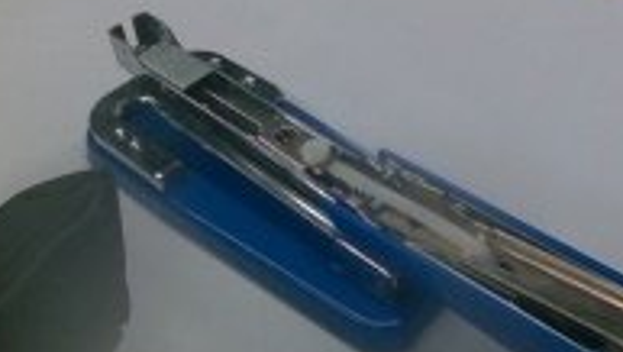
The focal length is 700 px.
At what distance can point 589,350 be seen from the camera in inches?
5.57

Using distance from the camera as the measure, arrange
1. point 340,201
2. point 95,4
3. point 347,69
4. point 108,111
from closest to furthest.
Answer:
point 340,201 < point 108,111 < point 347,69 < point 95,4

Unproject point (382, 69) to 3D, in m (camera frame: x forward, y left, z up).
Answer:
(0.265, -0.028, 0.041)

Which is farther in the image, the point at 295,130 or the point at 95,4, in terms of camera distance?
the point at 95,4

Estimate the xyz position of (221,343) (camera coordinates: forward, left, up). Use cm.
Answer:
(19.1, 2.3, -4.4)

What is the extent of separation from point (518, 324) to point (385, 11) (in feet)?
0.566

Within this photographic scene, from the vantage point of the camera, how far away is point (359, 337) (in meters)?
0.182

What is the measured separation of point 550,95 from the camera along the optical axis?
0.246 meters

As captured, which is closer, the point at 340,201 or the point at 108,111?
the point at 340,201

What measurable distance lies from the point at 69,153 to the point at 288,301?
0.101 metres

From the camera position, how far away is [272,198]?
0.653 feet

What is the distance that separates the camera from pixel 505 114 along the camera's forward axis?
24.1 cm

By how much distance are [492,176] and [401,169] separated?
52 millimetres

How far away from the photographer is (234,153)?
20.8cm

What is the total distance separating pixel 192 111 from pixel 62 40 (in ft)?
0.360

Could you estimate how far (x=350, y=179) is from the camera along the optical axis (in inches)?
7.25

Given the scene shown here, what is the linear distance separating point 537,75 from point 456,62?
0.031m

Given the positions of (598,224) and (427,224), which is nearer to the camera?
(427,224)

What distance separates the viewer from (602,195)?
0.211 m

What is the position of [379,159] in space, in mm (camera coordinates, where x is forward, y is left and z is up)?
(187, -19, 4)

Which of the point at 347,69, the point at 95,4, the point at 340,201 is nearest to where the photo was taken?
the point at 340,201

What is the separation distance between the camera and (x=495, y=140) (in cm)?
23.2
